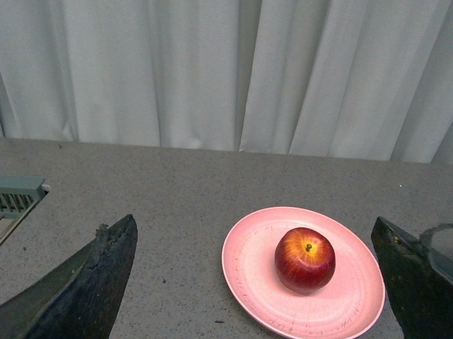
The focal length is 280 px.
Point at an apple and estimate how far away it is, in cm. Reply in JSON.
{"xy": [304, 263], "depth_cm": 34.5}
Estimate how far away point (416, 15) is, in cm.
54.7
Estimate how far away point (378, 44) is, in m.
0.574
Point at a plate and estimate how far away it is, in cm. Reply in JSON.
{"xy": [342, 310], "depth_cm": 36.4}
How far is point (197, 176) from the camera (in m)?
0.607
